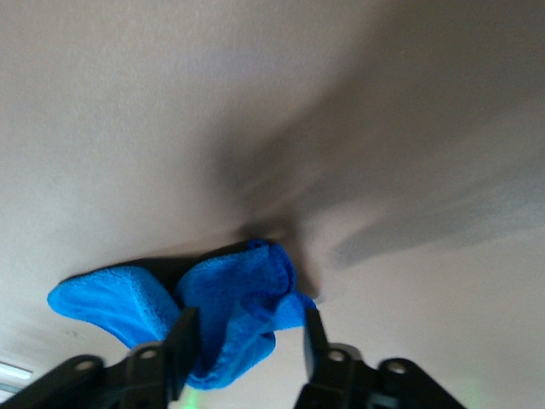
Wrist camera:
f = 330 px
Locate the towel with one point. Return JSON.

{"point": [234, 293]}

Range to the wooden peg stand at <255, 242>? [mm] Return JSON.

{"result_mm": null}

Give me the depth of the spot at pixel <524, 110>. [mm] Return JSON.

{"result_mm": 98}

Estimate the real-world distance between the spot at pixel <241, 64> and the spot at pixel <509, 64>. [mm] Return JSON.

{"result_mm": 77}

